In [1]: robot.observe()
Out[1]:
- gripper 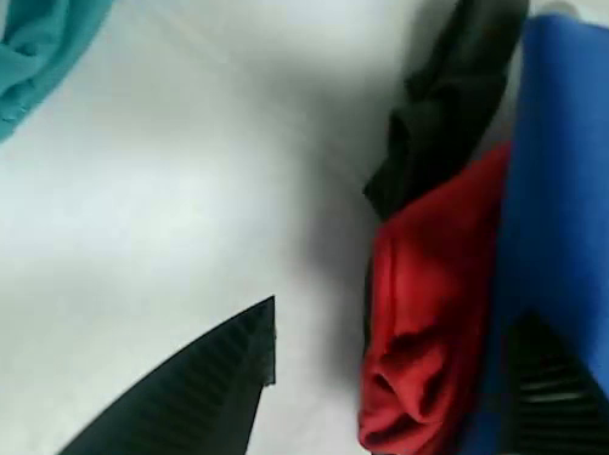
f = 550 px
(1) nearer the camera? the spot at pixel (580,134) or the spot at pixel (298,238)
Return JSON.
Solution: {"answer": "spot at pixel (580,134)"}
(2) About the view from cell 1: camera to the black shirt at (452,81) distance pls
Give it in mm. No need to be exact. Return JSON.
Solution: {"answer_mm": 155}
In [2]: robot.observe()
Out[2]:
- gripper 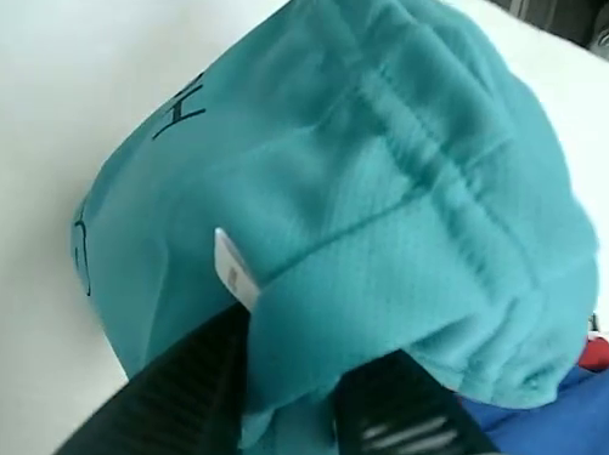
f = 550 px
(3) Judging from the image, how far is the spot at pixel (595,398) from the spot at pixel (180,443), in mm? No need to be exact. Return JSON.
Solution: {"answer_mm": 243}
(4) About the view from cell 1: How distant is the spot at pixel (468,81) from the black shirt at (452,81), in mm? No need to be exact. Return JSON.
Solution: {"answer_mm": 5}
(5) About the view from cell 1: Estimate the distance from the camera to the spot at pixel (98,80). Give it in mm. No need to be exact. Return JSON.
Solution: {"answer_mm": 159}
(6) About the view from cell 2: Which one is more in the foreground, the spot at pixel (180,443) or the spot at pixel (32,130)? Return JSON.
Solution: {"answer": "spot at pixel (180,443)"}
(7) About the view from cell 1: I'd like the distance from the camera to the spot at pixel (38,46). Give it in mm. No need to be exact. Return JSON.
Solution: {"answer_mm": 148}
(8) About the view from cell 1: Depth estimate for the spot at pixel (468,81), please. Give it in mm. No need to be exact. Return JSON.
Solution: {"answer_mm": 155}
